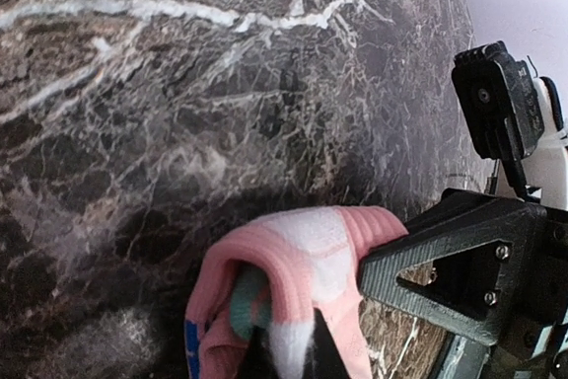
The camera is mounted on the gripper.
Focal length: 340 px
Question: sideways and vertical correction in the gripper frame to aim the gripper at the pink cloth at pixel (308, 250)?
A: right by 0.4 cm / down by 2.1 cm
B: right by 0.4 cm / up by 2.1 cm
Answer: B: right by 0.4 cm / up by 2.1 cm

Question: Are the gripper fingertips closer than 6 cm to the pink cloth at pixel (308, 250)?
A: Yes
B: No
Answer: A: Yes

